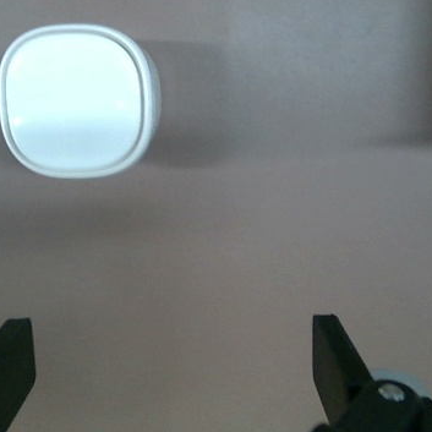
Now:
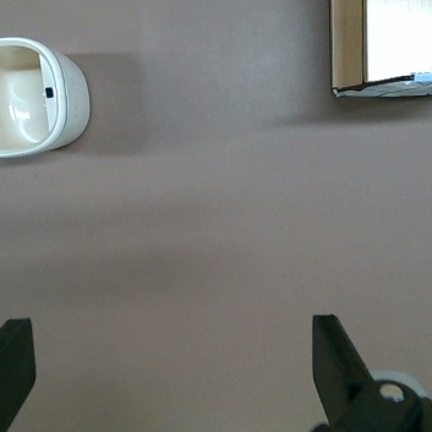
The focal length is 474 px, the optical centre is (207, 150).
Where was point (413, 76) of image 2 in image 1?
out of view
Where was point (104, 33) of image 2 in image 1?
[183, 17]
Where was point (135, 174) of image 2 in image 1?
[207, 189]
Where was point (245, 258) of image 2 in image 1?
[327, 293]
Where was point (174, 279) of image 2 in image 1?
[243, 311]
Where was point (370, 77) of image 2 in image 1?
out of view
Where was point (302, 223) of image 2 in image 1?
[397, 257]
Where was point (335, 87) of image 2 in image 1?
out of view
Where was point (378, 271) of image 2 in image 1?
out of view
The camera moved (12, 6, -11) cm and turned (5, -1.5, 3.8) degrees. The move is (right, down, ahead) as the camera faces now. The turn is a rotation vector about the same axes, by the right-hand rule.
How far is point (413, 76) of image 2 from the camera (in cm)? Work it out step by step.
Same point in image 1: out of view, so can't triangulate
Depth by eye ≈ 40.7 cm
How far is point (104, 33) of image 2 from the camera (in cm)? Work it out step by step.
Same point in image 1: (183, 17)
Lens distortion: small
With the camera's turn undone = (183, 17) rotated by (-5, 1.5, -3.8) degrees = (189, 62)
Shift in x = 189 - 104 = 85 px
Pixels from centre = 189 - 207 = -18 px
Depth = (focal length · move right - pixels from centre · move ahead) / shift = (474 · 12 - (-18) · (-11)) / 85 = (5688 - 198) / 85 = 5490 / 85 = 64.6 cm
